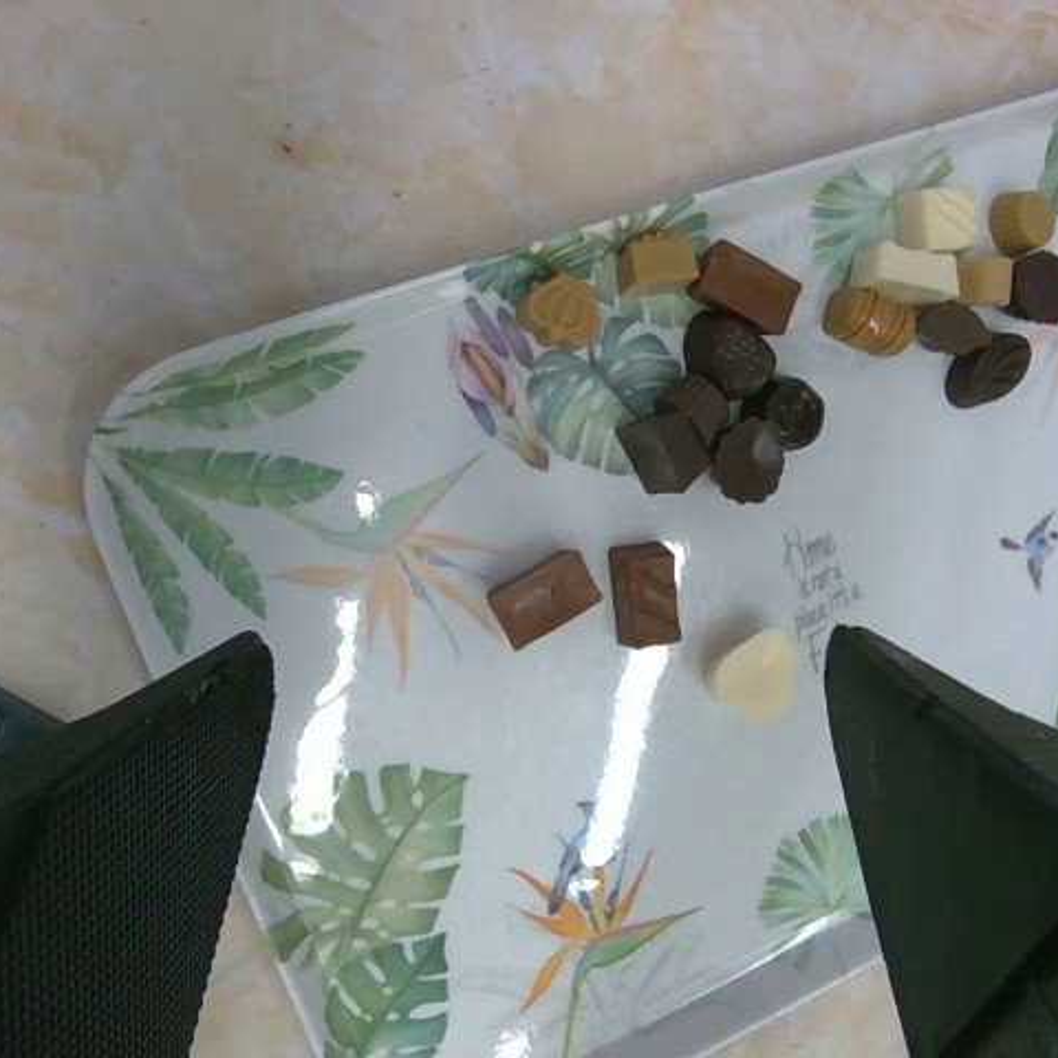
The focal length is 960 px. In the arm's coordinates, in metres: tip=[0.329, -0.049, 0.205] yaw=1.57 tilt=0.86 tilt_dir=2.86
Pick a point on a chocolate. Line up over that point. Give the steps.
Chocolate: pixel (646, 618)
Going straight down, the gripper lands at: (387, 557)
Error right in the image ≈ 0.089 m
Error up in the image ≈ -0.022 m
Image right, in the arm's axes = (cos(yaw), sin(yaw)) = (cos(1.57), sin(1.57)) = (0.001, 1.000)
Image up, in the arm's axes = (-sin(yaw), cos(yaw)) = (-1.000, 0.001)
Move = error right × image right + error up × image up = 0.089 × (0.001, 1.000) + (-0.022) × (-1.000, 0.001) = (0.022, 0.089) m
Target = tip + move = (0.329, -0.049) + (0.022, 0.089) = (0.351, 0.040) m
Distance to move = √(0.022² + 0.089²) = 0.092 m
Lined up before the move (within 0.02 m)? 0.092 ≥ 0.02, so no
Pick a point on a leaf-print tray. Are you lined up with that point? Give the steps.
Leaf-print tray: pixel (549, 865)
Going straight down, the gripper lands at: (387, 557)
Error right in the image ≈ 0.059 m
Error up in the image ≈ -0.116 m
Image right, in the arm's axes = (cos(yaw), sin(yaw)) = (cos(1.57), sin(1.57)) = (0.001, 1.000)
Image up, in the arm's axes = (-sin(yaw), cos(yaw)) = (-1.000, 0.001)
Move = error right × image right + error up × image up = 0.059 × (0.001, 1.000) + (-0.116) × (-1.000, 0.001) = (0.116, 0.059) m
Target = tip + move = (0.329, -0.049) + (0.116, 0.059) = (0.445, 0.010) m
Distance to move = √(0.116² + 0.059²) = 0.130 m
Lined up (within 0.02 m)? 0.130 ≥ 0.02, so no
